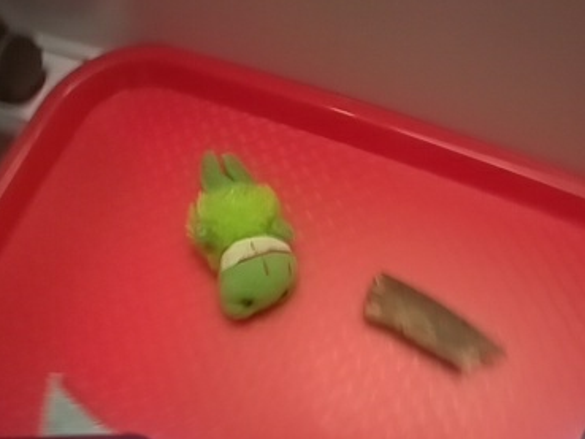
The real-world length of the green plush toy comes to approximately 78 millimetres.
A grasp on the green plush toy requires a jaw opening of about 40 millimetres.
